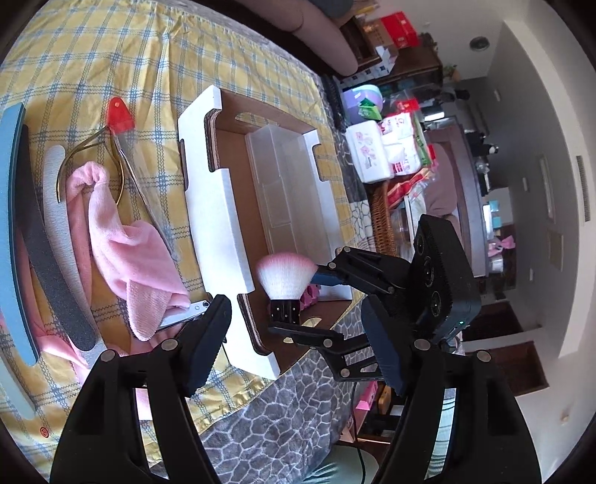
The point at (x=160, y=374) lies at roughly 56 mm from the camera.
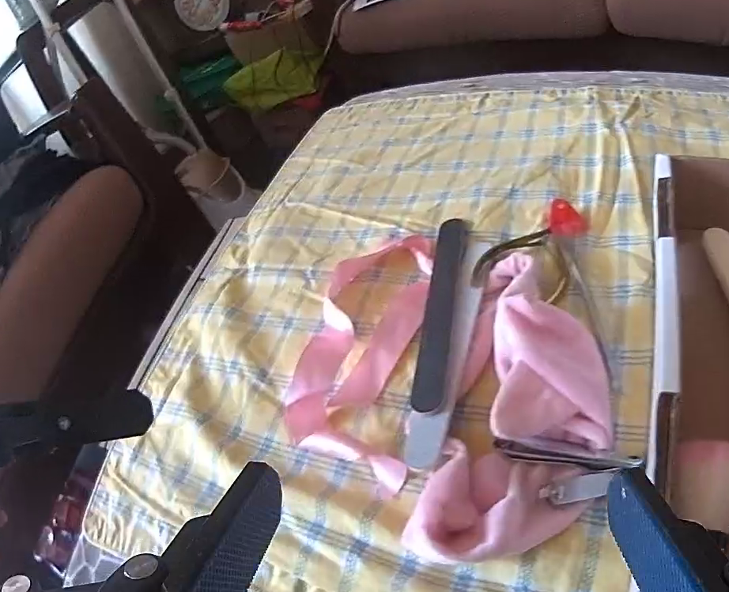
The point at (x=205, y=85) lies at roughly 1475 mm from the camera.
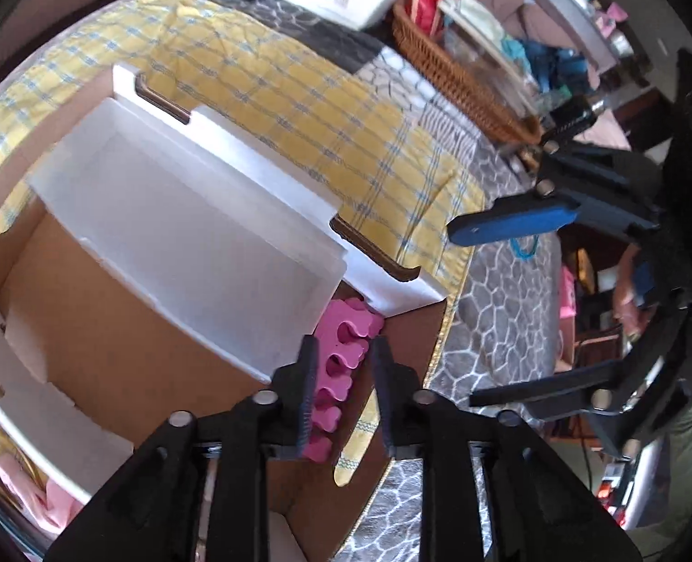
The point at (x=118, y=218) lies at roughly 103 mm from the camera.
